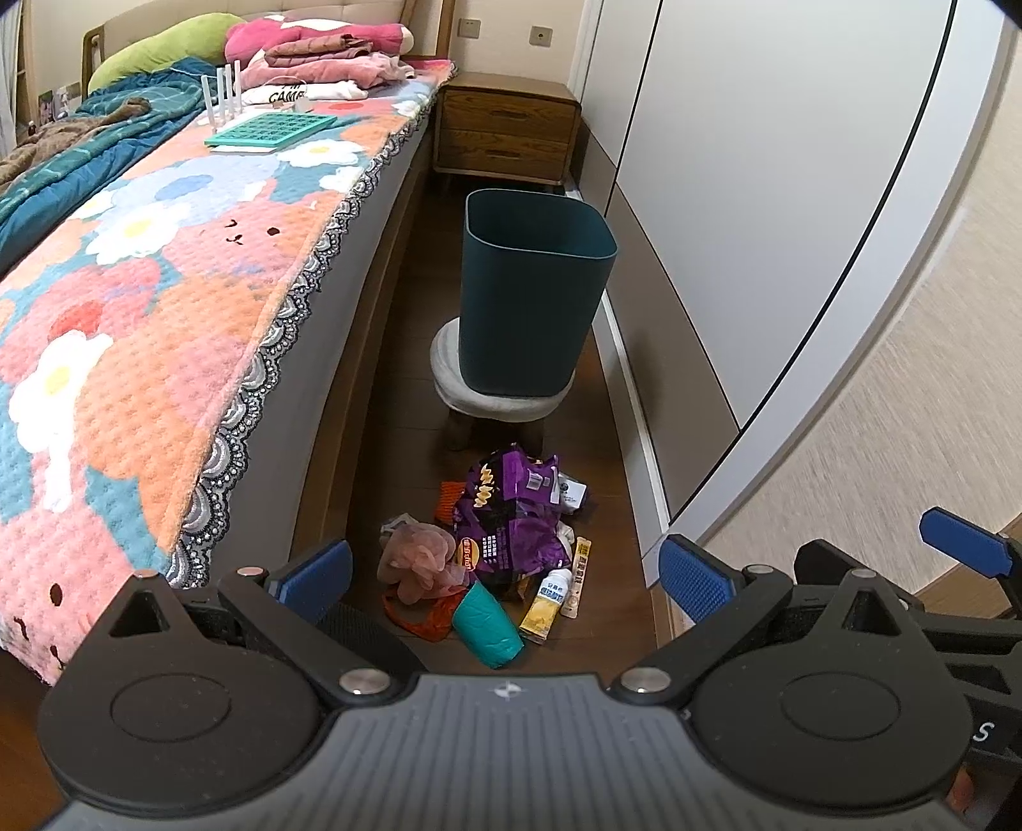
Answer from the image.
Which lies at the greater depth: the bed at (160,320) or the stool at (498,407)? stool
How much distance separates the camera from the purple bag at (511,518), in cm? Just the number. 71.5
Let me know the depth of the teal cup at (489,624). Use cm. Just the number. 68.2
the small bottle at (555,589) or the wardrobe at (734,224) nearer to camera wardrobe
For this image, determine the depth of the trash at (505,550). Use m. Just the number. 0.701
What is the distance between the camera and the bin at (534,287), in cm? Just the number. 62.9
